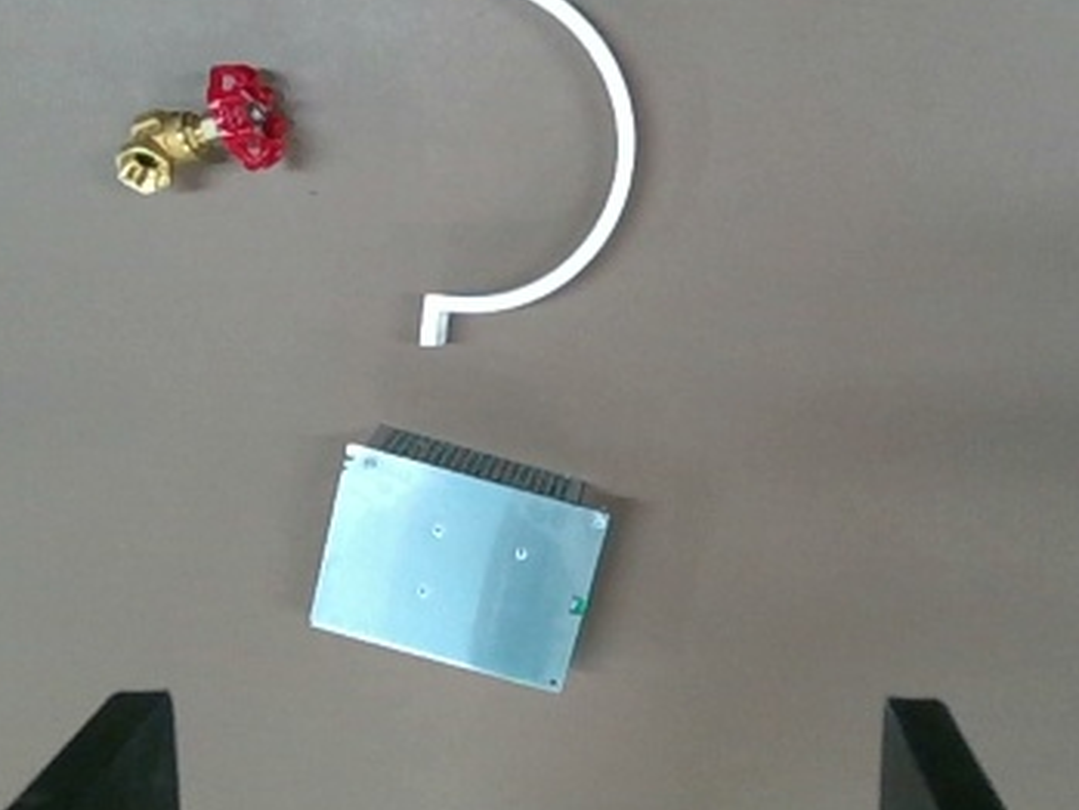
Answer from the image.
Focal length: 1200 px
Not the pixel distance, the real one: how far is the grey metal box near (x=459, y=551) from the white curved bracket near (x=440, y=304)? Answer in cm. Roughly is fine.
I'd say 12 cm.
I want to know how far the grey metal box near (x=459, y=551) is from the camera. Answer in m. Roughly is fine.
About 0.58 m.
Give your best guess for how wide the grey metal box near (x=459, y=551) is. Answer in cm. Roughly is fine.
My estimate is 13 cm.
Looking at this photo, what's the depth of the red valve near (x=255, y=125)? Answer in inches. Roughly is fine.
I'd estimate 21 in.
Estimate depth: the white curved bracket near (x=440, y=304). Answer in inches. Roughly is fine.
22 in, roughly.
